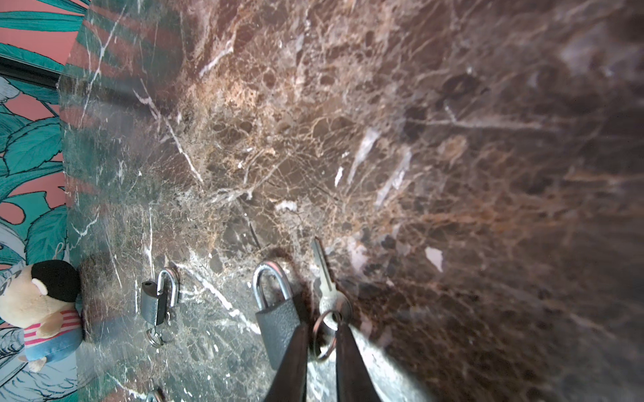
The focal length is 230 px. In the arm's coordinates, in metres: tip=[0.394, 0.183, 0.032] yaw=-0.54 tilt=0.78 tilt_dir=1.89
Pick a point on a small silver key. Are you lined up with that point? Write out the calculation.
Small silver key: at (322, 275)
Spot straight below the gripper: (336, 322)
Error right in the picture ≈ -0.007 m
Error up in the picture ≈ 0.021 m
Picture right, in the arm's axes = (cos(yaw), sin(yaw)) = (cos(-0.54), sin(-0.54)) = (0.858, -0.514)
Picture up, in the arm's axes = (-sin(yaw), cos(yaw)) = (0.514, 0.858)
Move = error right · picture right + error up · picture up = -0.007 · (0.858, -0.514) + 0.021 · (0.514, 0.858) = (0.005, 0.022) m
Goal = tip + move = (0.394, 0.183) + (0.005, 0.022) = (0.399, 0.205) m
Distance to move = √(0.005² + 0.022²) = 0.023 m
Lined up (within 0.02 m)? 0.023 ≥ 0.02, so no
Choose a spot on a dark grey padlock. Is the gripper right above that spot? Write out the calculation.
Dark grey padlock: at (275, 323)
Spot straight below the gripper: (336, 322)
Error right in the picture ≈ -0.028 m
Error up in the picture ≈ -0.004 m
Picture right, in the arm's axes = (cos(yaw), sin(yaw)) = (cos(-0.54), sin(-0.54)) = (0.858, -0.514)
Picture up, in the arm's axes = (-sin(yaw), cos(yaw)) = (0.514, 0.858)
Move = error right · picture right + error up · picture up = -0.028 · (0.858, -0.514) + (-0.004) · (0.514, 0.858) = (-0.026, 0.011) m
Goal = tip + move = (0.394, 0.183) + (-0.026, 0.011) = (0.368, 0.194) m
Distance to move = √((-0.026)² + 0.011²) = 0.028 m
Lined up (within 0.02 m)? 0.028 ≥ 0.02, so no
